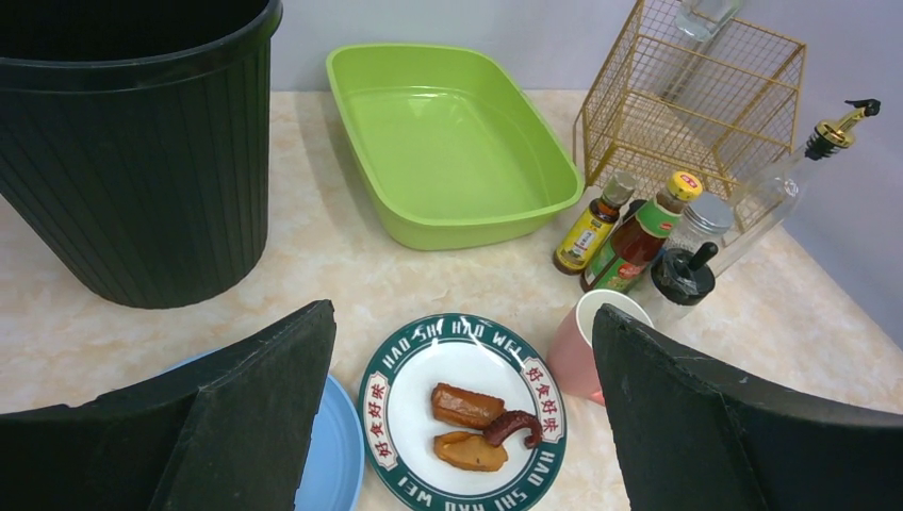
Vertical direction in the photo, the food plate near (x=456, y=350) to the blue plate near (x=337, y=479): down.
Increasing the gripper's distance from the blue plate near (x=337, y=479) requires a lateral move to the right.
